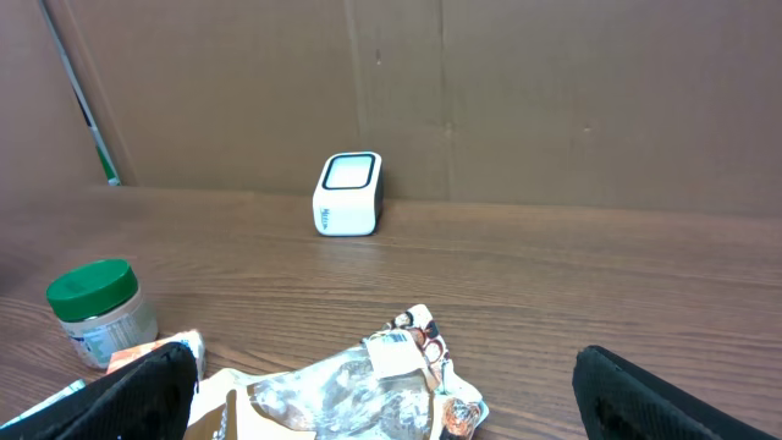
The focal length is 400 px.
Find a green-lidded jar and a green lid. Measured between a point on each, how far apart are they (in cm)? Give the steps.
Green-lidded jar: at (104, 312), depth ≈ 34.5 cm
Green lid: at (99, 285), depth ≈ 34.8 cm
Offset across the image ≈ 2.4 cm
Depth offset = 34.8 - 34.5 = 0.3 cm
Straight-line distance = √(offset across the image² + depth offset²) = √(2.4² + 0.3²) = 2.4 cm
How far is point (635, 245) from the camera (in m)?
0.47
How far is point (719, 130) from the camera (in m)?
0.47
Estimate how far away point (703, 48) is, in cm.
44.6
